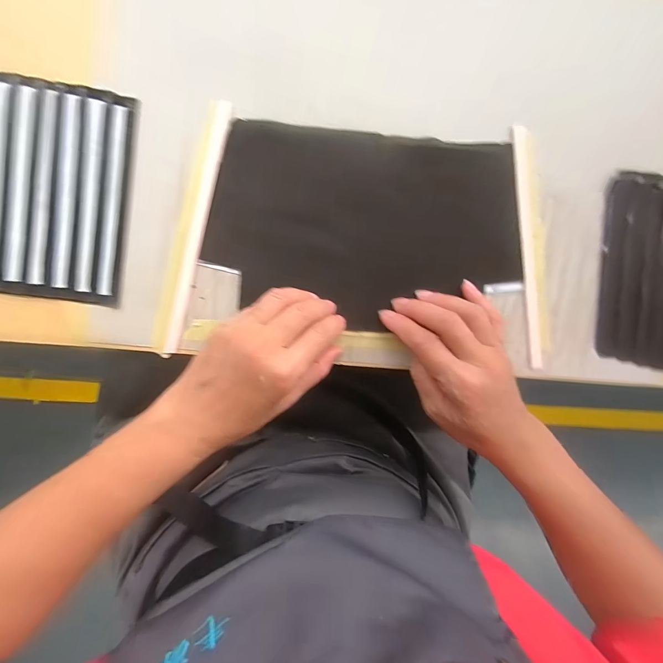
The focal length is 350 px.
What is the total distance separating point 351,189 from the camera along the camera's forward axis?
34.0 cm

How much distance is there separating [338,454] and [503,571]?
0.172m

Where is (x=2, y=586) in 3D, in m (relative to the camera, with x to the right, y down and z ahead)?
(-0.185, 0.144, 0.196)

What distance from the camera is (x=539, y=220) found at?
1.043 feet

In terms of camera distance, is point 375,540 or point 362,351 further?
point 362,351

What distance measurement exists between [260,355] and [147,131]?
0.220 meters

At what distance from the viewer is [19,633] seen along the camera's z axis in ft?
0.664

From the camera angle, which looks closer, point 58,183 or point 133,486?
point 133,486

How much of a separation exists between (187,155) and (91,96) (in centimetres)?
8.8

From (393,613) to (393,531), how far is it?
0.267 ft

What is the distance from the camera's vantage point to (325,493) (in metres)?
0.324

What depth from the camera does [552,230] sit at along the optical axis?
32.0cm

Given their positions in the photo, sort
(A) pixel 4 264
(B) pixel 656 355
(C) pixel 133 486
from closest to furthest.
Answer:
(C) pixel 133 486
(A) pixel 4 264
(B) pixel 656 355

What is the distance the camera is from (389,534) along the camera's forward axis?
0.248 metres

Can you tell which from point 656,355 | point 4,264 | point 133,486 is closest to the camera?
point 133,486

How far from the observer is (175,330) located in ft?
0.974

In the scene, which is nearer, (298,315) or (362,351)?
(298,315)

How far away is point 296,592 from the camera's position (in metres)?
0.192

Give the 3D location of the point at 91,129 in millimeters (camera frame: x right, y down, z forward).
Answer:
(-197, -166, 286)

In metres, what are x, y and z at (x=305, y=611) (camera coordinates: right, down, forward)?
(-0.013, 0.146, 0.182)

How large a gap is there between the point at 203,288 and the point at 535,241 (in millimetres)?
300

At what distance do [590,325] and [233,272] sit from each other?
329 millimetres

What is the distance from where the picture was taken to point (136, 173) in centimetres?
29.2
